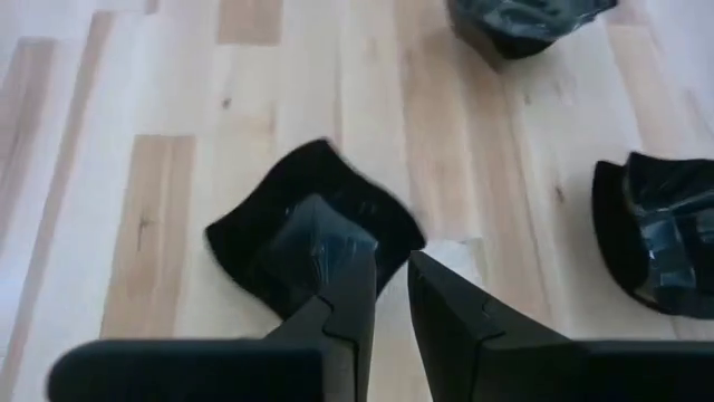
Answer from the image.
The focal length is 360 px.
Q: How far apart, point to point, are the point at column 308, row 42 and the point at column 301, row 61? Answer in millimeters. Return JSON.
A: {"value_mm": 18}
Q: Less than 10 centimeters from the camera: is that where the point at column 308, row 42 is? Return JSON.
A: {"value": false}
